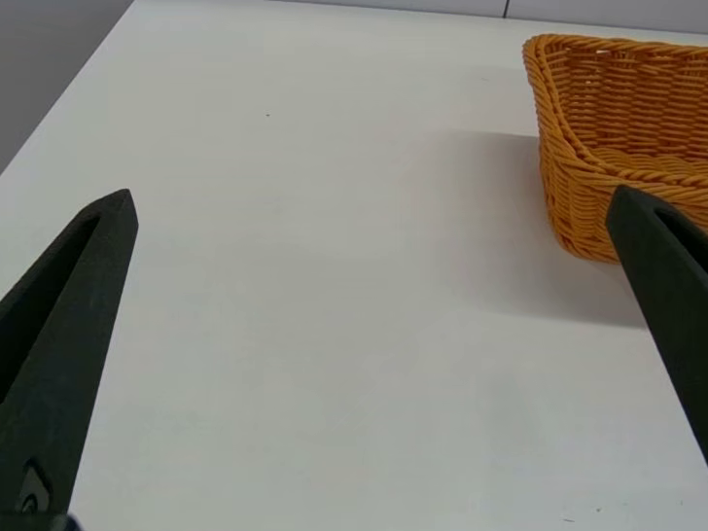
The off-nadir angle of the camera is 46 deg.
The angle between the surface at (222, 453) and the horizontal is 0 deg.
